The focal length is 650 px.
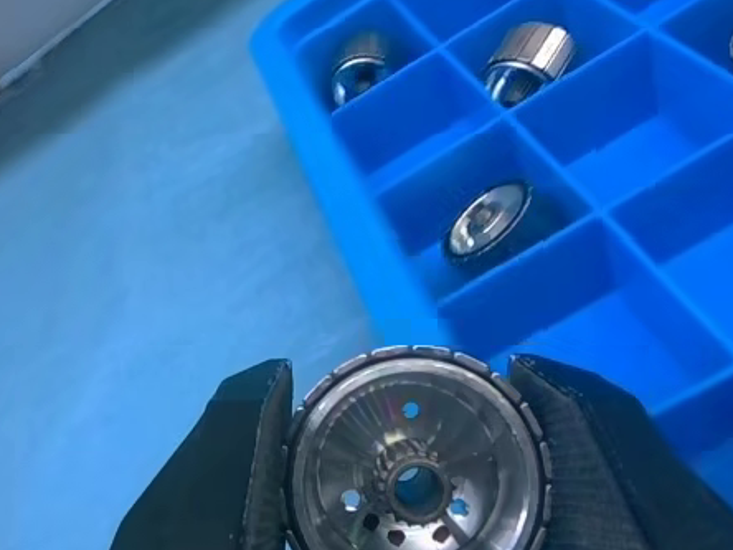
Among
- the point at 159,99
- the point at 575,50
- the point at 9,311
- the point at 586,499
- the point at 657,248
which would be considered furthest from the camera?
the point at 159,99

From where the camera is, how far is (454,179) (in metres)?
0.218

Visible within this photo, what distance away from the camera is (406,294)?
0.545 ft

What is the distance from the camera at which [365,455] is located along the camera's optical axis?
0.088 metres

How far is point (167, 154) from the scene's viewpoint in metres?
0.398

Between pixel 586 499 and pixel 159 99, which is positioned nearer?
pixel 586 499

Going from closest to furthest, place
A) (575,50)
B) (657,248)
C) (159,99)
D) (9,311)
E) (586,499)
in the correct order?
1. (586,499)
2. (657,248)
3. (575,50)
4. (9,311)
5. (159,99)

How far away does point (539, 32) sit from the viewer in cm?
23.0

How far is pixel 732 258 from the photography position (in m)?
0.185

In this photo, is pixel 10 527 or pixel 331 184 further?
pixel 10 527

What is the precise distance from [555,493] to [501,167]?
0.153 m

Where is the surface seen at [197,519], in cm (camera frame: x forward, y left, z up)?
(6.0, 1.6, -2.4)

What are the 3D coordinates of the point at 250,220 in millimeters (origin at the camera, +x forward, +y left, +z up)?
(321, 58, 26)

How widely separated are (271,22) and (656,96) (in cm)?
16.0

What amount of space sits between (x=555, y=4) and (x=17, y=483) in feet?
0.990

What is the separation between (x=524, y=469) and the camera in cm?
8.2

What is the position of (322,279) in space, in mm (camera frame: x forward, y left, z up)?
(271, 19, -3)

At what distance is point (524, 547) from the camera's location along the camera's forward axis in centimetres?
7.9

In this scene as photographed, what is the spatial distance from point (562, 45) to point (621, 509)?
198 mm

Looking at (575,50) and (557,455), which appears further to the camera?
(575,50)

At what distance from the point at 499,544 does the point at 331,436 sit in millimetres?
26

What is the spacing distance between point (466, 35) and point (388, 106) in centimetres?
3.7

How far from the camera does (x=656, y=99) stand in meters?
0.222
